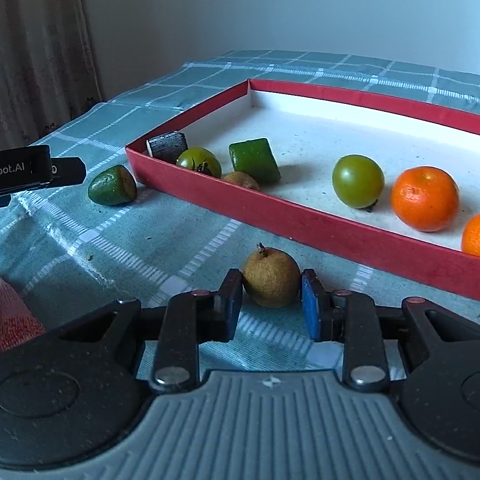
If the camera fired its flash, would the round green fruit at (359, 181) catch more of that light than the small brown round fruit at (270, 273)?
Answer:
no
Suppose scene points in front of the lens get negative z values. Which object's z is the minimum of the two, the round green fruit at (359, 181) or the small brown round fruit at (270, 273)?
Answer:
the round green fruit
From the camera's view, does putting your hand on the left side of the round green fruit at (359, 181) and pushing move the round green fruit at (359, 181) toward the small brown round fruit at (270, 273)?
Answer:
no
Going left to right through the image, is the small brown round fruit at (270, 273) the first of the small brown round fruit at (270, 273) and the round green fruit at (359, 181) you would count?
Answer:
yes
